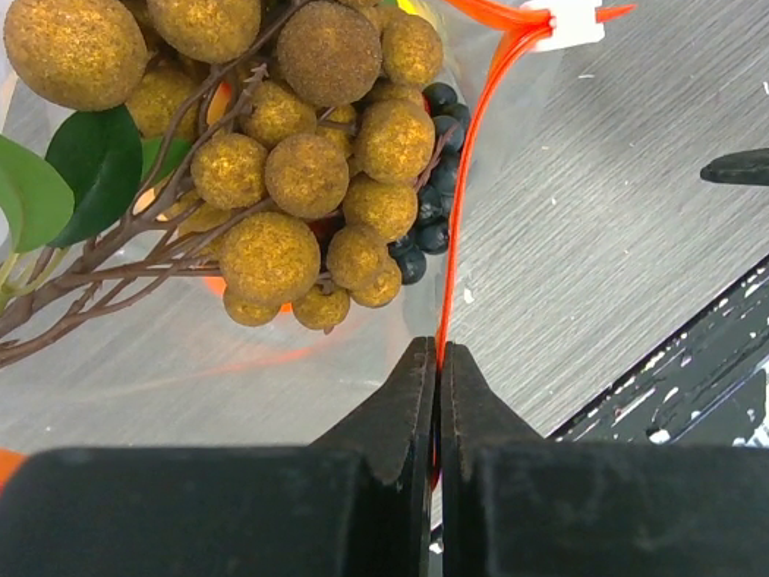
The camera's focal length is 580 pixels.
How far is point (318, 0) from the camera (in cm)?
15.5
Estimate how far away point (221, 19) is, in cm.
13.9
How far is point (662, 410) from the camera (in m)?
0.403
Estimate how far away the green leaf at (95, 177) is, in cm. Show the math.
Actual size ≈ 3.1 cm
Edges: (91, 114), (100, 232)
Size in pixels = sqrt((100 - 91)^2 + (232 - 114)^2) = 118 px
Depth = focal length * actual size / size in pixels = 580 * 3.1 / 118 = 15.2 cm
